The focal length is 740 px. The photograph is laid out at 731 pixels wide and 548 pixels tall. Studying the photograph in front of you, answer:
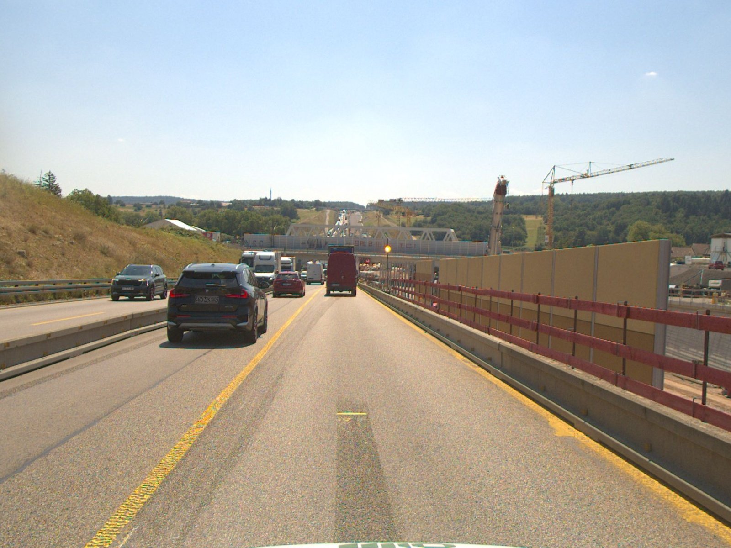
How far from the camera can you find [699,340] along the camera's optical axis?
61.2m

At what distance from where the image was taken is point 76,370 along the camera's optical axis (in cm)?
1103

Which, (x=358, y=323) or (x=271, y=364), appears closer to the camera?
(x=271, y=364)

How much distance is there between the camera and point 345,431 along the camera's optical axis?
7099mm

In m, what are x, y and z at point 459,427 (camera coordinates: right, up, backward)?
(0.94, -1.46, -7.38)

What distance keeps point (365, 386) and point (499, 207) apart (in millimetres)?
59435

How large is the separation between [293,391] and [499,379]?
3147 millimetres

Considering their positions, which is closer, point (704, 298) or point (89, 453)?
point (89, 453)

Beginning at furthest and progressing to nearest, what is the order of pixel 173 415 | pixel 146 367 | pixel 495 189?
pixel 495 189, pixel 146 367, pixel 173 415

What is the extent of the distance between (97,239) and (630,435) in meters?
64.8

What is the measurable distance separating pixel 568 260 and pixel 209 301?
17647mm

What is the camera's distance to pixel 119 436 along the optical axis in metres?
6.82

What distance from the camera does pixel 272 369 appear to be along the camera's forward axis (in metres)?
11.5

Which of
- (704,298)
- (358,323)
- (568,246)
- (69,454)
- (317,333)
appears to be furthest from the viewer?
(704,298)

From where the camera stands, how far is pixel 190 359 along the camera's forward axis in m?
12.7

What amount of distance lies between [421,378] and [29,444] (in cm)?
567

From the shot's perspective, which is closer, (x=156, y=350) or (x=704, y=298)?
(x=156, y=350)

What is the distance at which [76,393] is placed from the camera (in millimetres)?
8967

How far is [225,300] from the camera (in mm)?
14324

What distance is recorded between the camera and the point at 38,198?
63.1m

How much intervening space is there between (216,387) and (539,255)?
24.6 meters

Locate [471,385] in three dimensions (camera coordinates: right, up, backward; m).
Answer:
(1.45, -1.46, -10.15)

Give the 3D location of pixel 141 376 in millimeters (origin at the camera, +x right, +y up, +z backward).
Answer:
(-3200, -1390, -10530)
